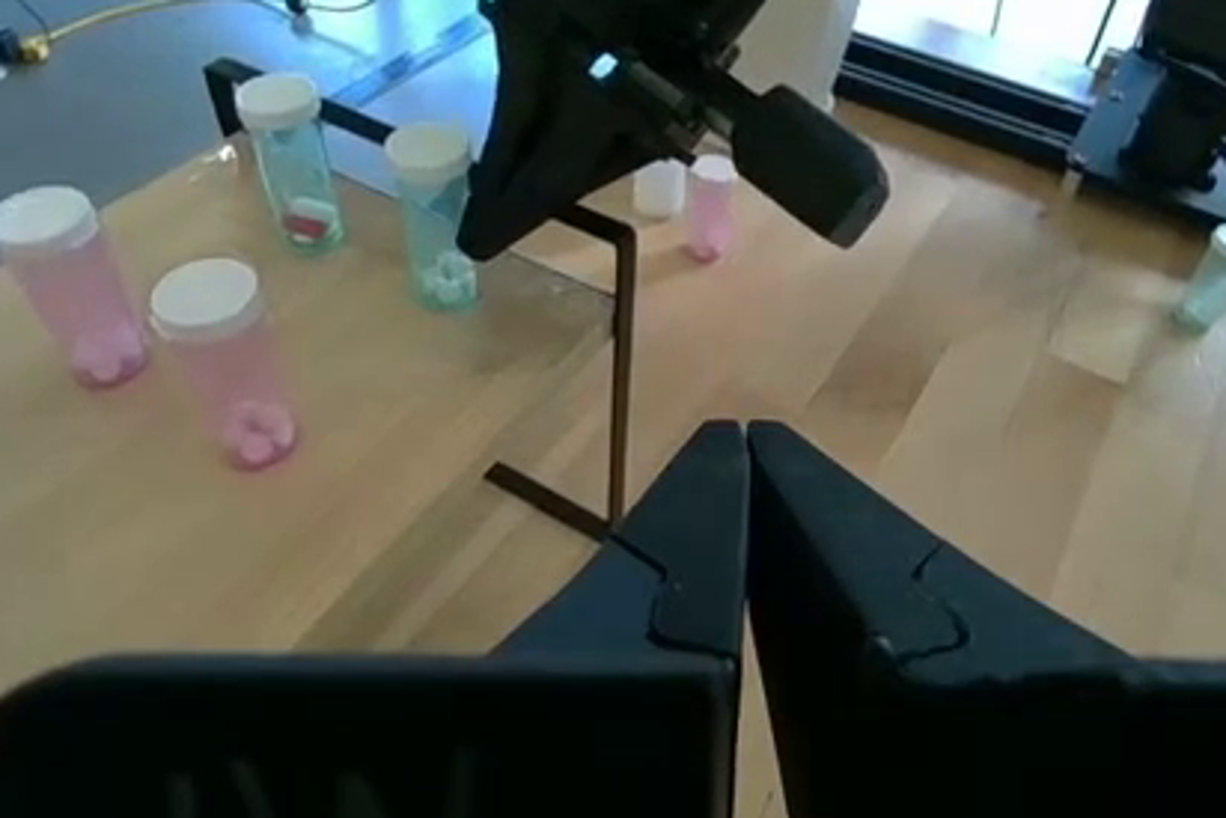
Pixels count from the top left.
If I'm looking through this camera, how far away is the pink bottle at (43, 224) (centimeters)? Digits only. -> 27
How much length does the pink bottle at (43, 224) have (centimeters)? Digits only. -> 7
